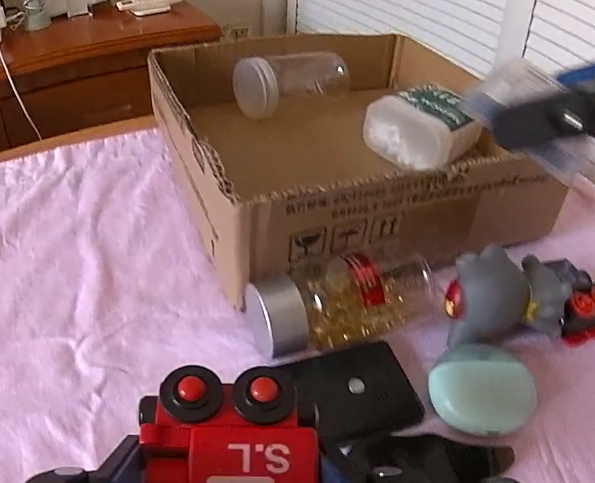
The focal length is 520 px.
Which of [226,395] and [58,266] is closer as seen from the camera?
[226,395]

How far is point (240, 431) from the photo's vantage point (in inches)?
5.09

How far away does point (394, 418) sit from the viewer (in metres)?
0.23

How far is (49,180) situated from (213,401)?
308 millimetres

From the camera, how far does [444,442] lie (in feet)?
0.73

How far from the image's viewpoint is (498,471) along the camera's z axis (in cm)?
21.2

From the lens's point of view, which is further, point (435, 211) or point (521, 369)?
point (435, 211)

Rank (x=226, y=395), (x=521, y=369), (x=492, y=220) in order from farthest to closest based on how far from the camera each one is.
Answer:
(x=492, y=220), (x=521, y=369), (x=226, y=395)

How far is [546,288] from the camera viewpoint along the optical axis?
0.881 feet

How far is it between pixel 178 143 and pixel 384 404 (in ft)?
0.69

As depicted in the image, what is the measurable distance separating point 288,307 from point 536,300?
0.14m

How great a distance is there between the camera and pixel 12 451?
0.676ft

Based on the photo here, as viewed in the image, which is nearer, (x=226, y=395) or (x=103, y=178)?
(x=226, y=395)

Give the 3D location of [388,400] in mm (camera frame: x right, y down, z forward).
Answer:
(45, 75, 240)

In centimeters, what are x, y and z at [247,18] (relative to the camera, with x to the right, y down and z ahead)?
(-12.0, -62.2, 134.5)

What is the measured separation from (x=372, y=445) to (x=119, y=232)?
0.704 feet

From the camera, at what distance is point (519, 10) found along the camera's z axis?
0.66 meters

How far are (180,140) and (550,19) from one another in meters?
0.59

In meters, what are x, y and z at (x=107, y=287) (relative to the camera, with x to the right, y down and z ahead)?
(-0.112, 0.026, 0.293)

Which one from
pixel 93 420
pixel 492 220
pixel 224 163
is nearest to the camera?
pixel 93 420

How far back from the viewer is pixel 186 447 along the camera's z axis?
0.13 meters

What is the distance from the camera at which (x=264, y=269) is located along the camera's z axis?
0.861 feet

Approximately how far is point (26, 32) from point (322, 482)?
3.529 ft
